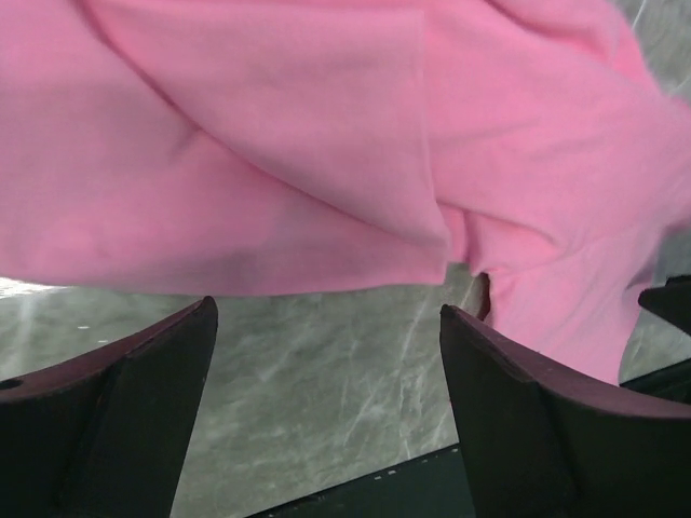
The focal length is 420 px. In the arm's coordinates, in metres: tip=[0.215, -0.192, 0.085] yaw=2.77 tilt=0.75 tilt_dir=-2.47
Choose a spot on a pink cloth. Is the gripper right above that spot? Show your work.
Pink cloth: at (198, 146)
Going straight down, the gripper lands at: (270, 262)
Gap right in the image ≈ -0.032 m
Gap up in the image ≈ 0.057 m
Image right, in the arm's axes = (cos(yaw), sin(yaw)) = (cos(2.77), sin(2.77)) = (-0.932, 0.363)
Image up, in the arm's axes = (-sin(yaw), cos(yaw)) = (-0.363, -0.932)
Move = gap right × image right + gap up × image up = -0.032 × (-0.932, 0.363) + 0.057 × (-0.363, -0.932) = (0.009, -0.065) m
New position = tip + move = (0.215, -0.192) + (0.009, -0.065) = (0.224, -0.257) m
Length of the move = √(0.009² + (-0.065)²) = 0.066 m
Lined up (within 0.02 m)? 0.066 ≥ 0.02, so no
